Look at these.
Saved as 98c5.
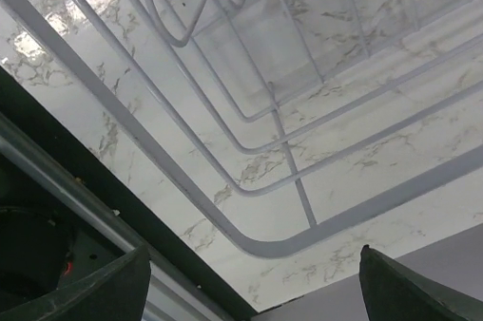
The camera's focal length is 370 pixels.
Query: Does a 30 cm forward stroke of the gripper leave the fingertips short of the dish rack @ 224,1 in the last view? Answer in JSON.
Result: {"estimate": false}
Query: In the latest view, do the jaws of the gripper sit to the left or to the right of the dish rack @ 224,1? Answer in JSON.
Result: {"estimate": "right"}
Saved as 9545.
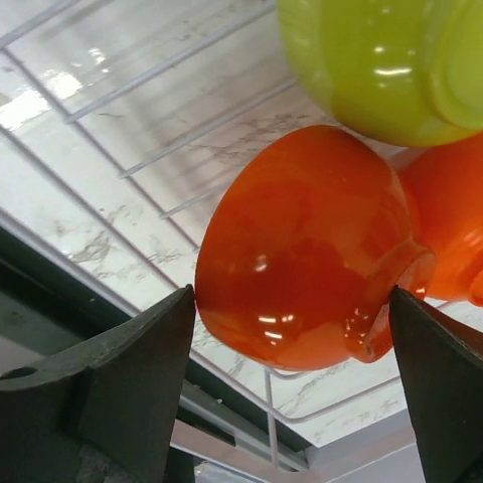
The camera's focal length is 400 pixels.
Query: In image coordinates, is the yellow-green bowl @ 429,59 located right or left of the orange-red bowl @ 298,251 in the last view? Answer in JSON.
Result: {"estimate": "right"}
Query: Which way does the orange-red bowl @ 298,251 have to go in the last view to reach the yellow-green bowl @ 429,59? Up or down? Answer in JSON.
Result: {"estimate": "up"}
